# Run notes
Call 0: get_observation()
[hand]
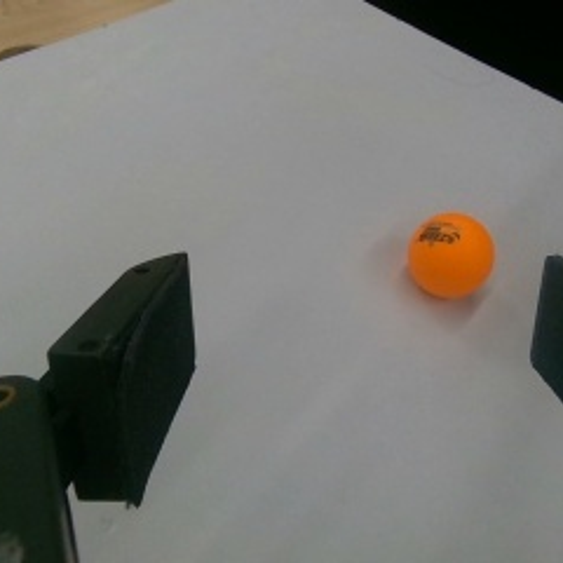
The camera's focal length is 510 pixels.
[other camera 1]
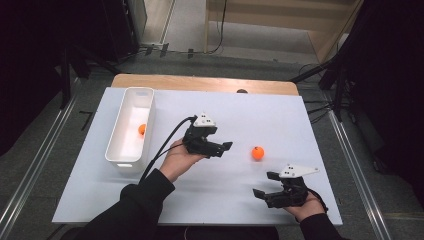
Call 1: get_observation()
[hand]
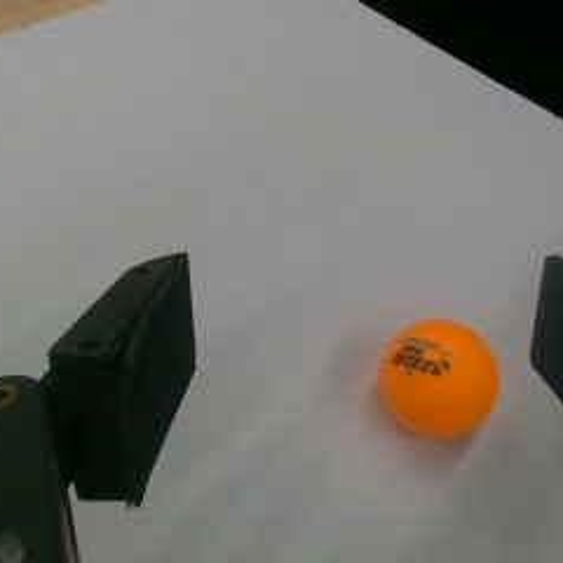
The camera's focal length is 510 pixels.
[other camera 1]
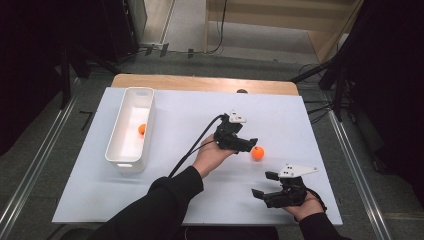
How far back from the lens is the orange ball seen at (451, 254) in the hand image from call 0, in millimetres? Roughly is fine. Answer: 225 millimetres
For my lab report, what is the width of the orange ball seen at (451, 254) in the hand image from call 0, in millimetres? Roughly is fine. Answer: 39 millimetres
